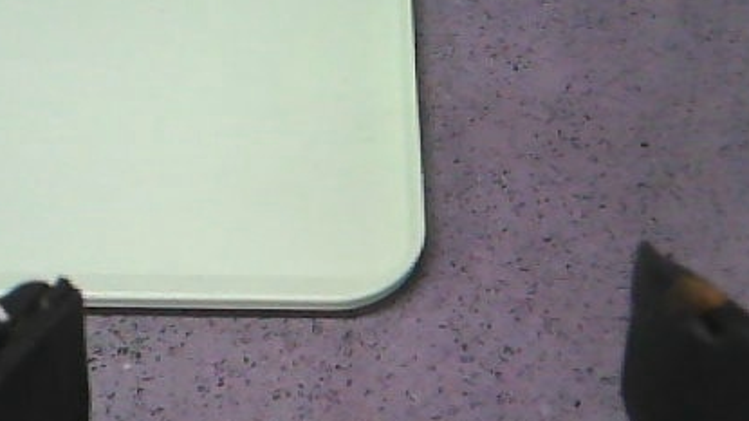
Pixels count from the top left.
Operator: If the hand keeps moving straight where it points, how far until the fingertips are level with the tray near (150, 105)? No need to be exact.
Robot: I'd say 0.28 meters.
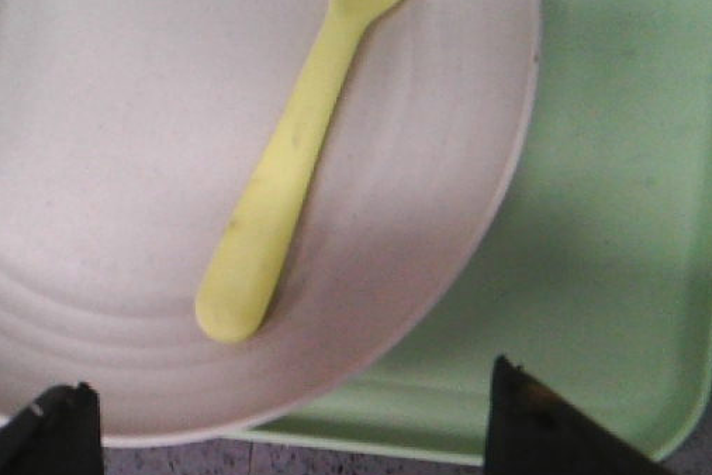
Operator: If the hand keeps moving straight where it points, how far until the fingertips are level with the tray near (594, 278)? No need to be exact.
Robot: I'd say 0.11 meters.
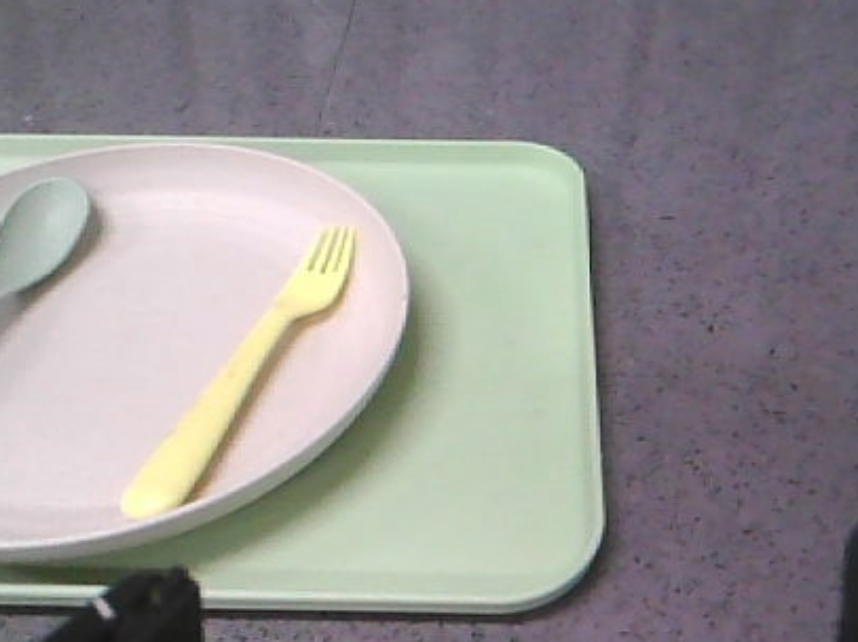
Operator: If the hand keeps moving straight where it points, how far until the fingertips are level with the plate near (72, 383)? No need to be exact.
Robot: I'd say 0.27 meters.
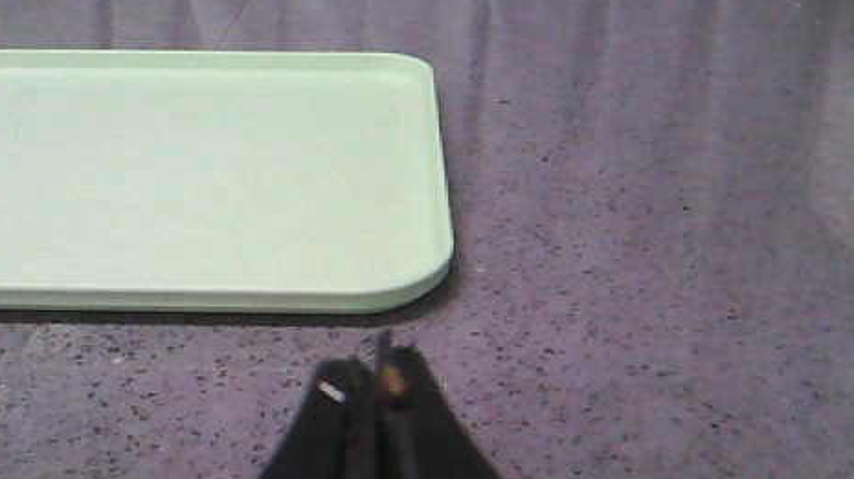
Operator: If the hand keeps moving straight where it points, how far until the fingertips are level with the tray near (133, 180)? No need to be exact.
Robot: I'd say 0.27 meters.
